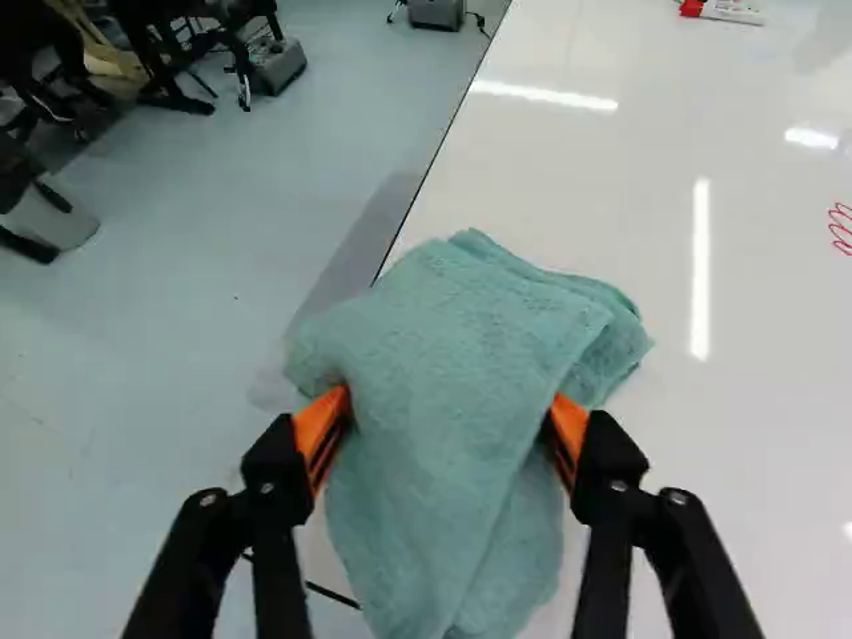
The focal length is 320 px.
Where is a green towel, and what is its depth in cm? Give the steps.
Location: (454, 353)
Opposite edges: (364, 615), (506, 250)
Apparent size = √((506 − 364)² + (615 − 250)²) = 392 px
Real size ≈ 21.2 cm
Depth = focal length × real size ÷ apparent size = 320 × 21.2 ÷ 392 = 17.3 cm
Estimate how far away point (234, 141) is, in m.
1.639
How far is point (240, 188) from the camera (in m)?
1.466
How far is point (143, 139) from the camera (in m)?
1.712
